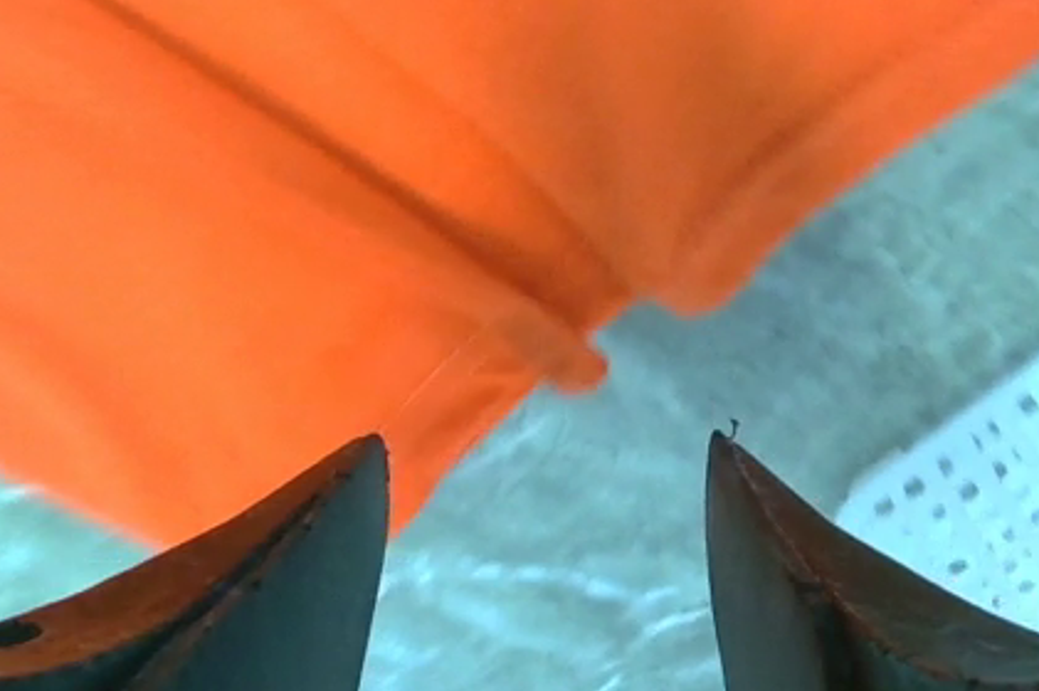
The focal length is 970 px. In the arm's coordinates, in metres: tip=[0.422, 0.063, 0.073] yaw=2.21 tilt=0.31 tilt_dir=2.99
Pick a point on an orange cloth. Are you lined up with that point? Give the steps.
Orange cloth: pixel (243, 112)
Spot straight below the gripper: (495, 286)
Offset right in the image ≈ -0.040 m
Offset up in the image ≈ 0.036 m
Image right, in the arm's axes = (cos(yaw), sin(yaw)) = (cos(2.21), sin(2.21)) = (-0.597, 0.803)
Image up, in the arm's axes = (-sin(yaw), cos(yaw)) = (-0.803, -0.597)
Move = offset right · image right + offset up · image up = -0.040 · (-0.597, 0.803) + 0.036 · (-0.803, -0.597) = (-0.005, -0.054) m
Target = tip + move = (0.422, 0.063) + (-0.005, -0.054) = (0.417, 0.009) m
Length of the move = √((-0.005)² + (-0.054)²) = 0.054 m
Lined up (within 0.02 m)? 0.054 ≥ 0.02, so no
